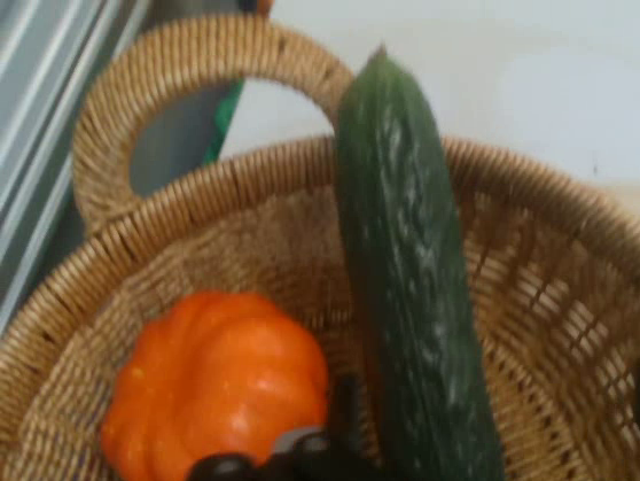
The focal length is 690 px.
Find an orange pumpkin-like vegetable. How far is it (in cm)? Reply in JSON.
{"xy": [213, 390], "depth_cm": 20.8}
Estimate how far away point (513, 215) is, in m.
0.24
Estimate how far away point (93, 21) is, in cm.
43.1
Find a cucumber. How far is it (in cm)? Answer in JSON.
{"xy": [418, 332], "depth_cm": 15.1}
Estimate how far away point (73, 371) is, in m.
0.23
